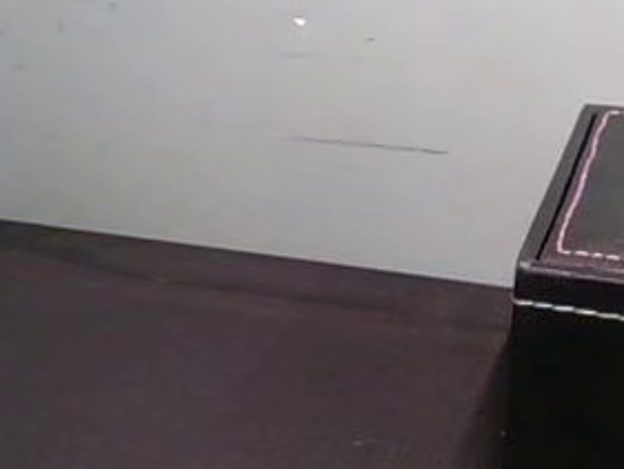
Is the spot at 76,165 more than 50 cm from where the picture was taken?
yes
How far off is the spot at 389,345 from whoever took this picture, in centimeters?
approximately 35.2 cm
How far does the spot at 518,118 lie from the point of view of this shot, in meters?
approximately 0.616 m
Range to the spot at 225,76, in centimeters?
approximately 69.4 cm
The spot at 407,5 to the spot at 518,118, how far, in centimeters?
approximately 10.8 cm
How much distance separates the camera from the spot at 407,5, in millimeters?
approximately 613 mm
